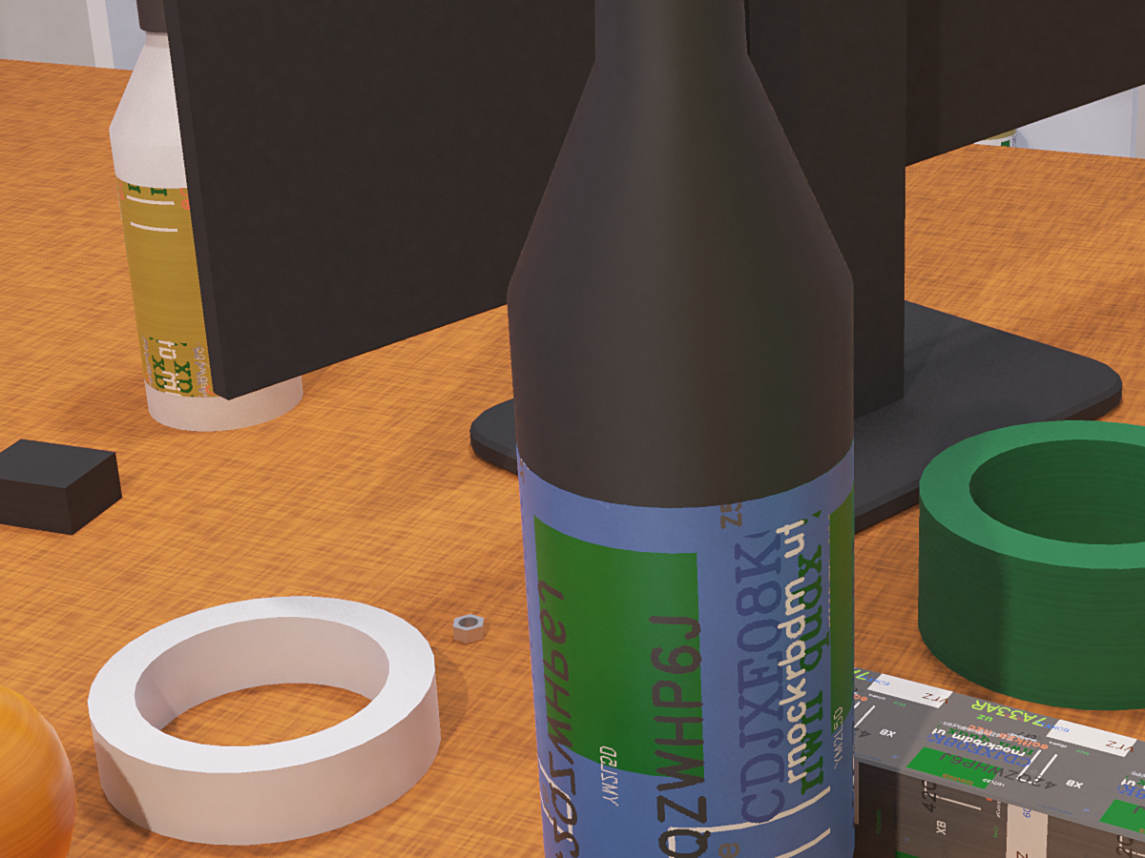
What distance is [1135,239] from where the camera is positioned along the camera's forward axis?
104.6cm

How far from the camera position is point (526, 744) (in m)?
0.668

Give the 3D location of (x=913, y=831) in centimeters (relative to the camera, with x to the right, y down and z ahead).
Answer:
(8.8, 10.4, 57.3)

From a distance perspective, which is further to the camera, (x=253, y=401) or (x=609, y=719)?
(x=253, y=401)

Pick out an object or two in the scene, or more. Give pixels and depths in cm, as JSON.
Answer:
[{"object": "nut", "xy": [468, 628], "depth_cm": 72.5}]

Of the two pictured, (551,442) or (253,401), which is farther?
(253,401)

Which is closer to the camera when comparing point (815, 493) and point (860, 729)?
point (815, 493)

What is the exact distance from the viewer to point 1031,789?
0.557 meters

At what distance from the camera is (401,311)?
72.3 centimetres

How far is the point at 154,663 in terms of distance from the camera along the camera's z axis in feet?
2.226

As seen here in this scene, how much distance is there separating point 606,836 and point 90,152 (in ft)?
2.790

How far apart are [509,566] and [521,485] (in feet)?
0.911

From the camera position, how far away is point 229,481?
0.851 metres

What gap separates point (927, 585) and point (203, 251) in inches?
9.73

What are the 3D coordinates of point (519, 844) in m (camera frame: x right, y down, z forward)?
(-0.015, 0.116, 0.621)

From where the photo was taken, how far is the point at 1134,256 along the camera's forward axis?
3.362ft

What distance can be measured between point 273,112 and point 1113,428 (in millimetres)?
294

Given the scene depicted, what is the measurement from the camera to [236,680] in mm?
705
